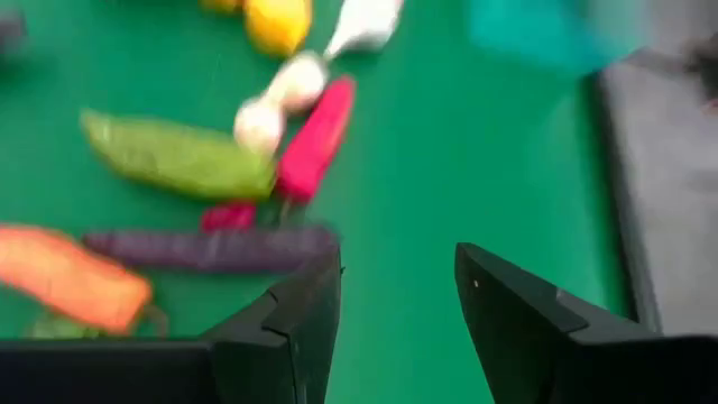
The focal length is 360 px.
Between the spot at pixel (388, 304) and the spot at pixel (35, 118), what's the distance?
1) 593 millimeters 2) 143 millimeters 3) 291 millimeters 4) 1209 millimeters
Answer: 3
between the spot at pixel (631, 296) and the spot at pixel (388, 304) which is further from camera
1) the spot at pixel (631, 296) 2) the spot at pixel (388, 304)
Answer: 1
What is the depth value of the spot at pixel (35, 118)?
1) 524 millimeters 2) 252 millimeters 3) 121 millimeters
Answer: 2
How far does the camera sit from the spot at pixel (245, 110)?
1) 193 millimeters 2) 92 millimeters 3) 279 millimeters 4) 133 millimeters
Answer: 3
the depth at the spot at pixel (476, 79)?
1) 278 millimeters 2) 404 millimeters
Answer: 2
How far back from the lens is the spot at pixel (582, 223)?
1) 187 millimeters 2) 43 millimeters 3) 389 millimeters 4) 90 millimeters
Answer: 3
